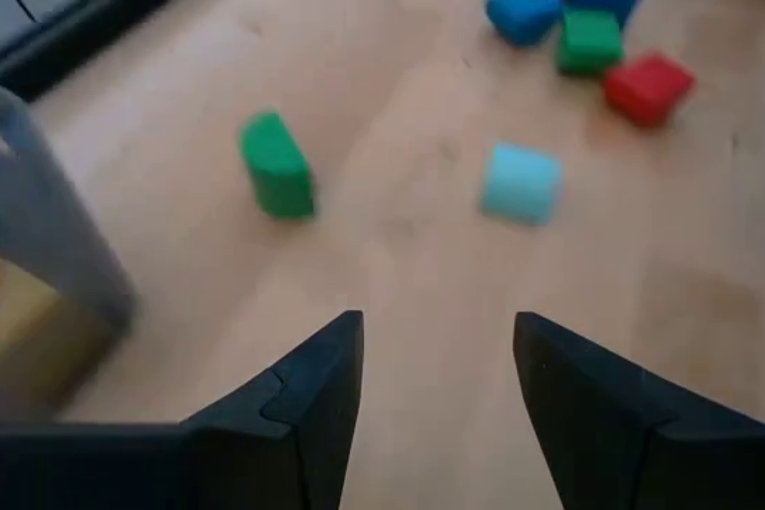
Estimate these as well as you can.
Taken left-right from the claw, the blue block at 523,177 is located 2 in right.
To reach the green block at 271,153, the hand has to go left.
The fingertips would draw level with the blue block at 523,177 after a forward move of 4 in.
